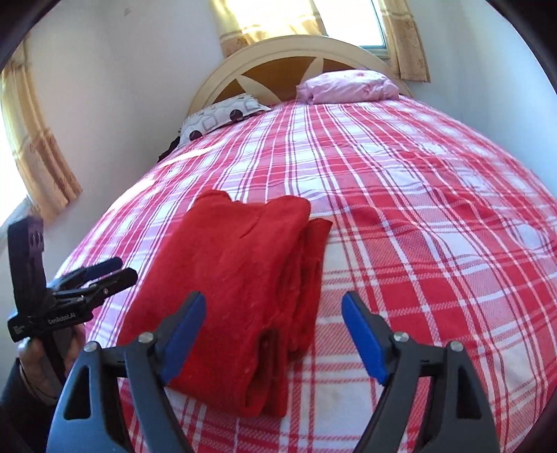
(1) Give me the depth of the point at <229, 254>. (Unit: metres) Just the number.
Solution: 0.201
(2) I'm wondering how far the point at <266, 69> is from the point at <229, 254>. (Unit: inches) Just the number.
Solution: 63.4
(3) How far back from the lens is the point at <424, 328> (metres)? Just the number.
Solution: 0.133
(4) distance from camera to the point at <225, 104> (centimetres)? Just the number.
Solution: 111.9
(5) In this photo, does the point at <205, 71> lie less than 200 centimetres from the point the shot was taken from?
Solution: yep
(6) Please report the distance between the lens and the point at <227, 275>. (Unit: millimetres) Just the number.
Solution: 182
